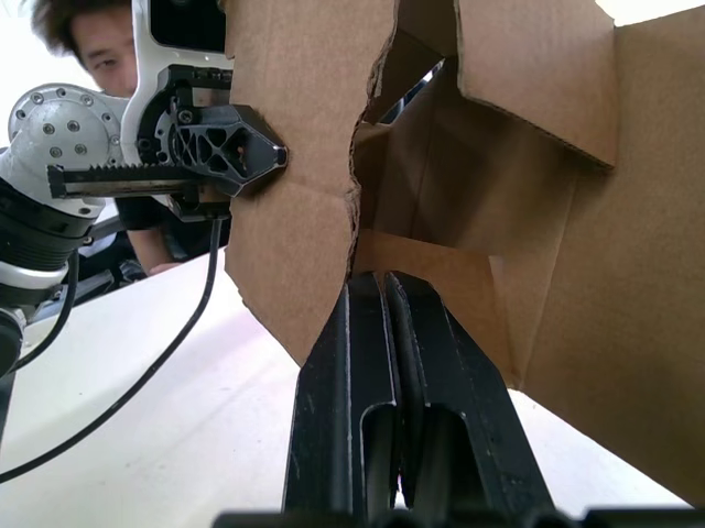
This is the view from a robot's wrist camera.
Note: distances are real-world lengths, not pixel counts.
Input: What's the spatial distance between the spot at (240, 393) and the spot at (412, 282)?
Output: Estimated: 35.1 cm.
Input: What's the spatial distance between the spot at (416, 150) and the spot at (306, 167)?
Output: Estimated: 6.8 cm.
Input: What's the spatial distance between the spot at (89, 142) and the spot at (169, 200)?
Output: Estimated: 8.3 cm.
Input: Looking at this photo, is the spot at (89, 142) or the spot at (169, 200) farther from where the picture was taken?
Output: That would be the spot at (89, 142).
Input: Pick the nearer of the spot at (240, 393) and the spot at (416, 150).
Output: The spot at (416, 150) is closest.
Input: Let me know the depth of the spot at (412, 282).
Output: Maybe 8.2 cm.
